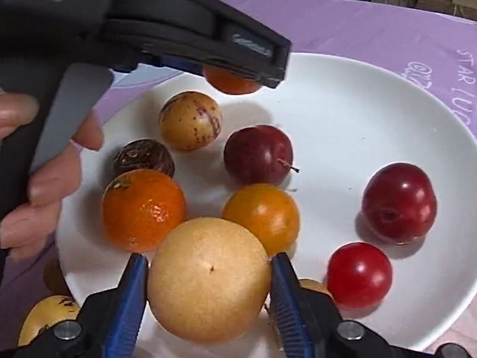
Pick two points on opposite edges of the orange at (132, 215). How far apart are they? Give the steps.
Physical span: about 4.5 cm
Endpoints: (109, 240), (170, 178)
Span in the image = sqrt((170 - 109)^2 + (240 - 178)^2) = 87 px
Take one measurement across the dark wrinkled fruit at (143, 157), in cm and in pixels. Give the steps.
Physical span: about 3.7 cm
Endpoints: (114, 159), (171, 157)
Span in the image = sqrt((171 - 114)^2 + (159 - 157)^2) = 57 px
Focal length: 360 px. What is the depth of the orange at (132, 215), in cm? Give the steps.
Distance = focal length * physical span / span in the image = 360 * 4.5 / 87 = 18.6 cm
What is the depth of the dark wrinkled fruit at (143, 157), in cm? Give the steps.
Distance = focal length * physical span / span in the image = 360 * 3.7 / 57 = 23.4 cm
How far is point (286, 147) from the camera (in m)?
0.20
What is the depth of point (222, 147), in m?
0.25
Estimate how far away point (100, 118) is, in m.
0.34
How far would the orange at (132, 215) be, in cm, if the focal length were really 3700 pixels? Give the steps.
Distance = focal length * physical span / span in the image = 3700 * 4.5 / 87 = 191.4 cm
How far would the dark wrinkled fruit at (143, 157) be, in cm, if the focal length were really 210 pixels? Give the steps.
Distance = focal length * physical span / span in the image = 210 * 3.7 / 57 = 13.6 cm
